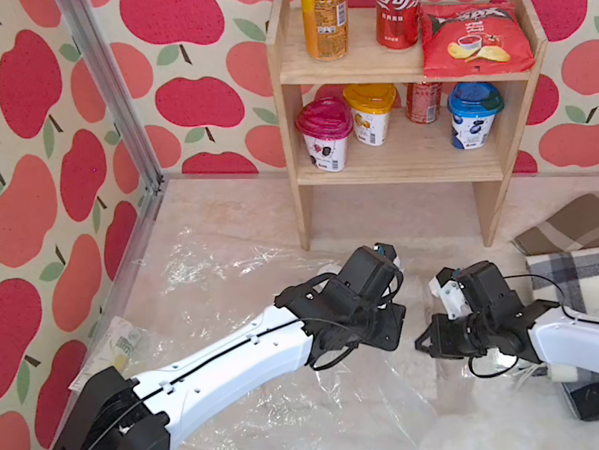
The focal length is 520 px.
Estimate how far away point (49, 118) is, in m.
0.882
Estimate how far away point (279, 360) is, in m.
0.544
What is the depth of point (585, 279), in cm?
95.1
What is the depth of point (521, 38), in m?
0.756
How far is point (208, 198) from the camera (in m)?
1.198
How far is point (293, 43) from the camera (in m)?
0.821
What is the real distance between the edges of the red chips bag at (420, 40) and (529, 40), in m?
0.160
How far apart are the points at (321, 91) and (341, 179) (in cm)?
26.5
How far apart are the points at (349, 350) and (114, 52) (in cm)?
75.6
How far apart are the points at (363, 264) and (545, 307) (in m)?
0.253
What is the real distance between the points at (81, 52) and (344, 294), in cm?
74.1
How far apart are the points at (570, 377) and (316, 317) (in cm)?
49.7
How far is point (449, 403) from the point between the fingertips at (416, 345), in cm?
11.1
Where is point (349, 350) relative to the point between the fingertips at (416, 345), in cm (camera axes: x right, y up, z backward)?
-10.9, 3.6, 18.1
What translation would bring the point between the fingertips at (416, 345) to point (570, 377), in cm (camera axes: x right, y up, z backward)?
24.8, -3.9, 5.4
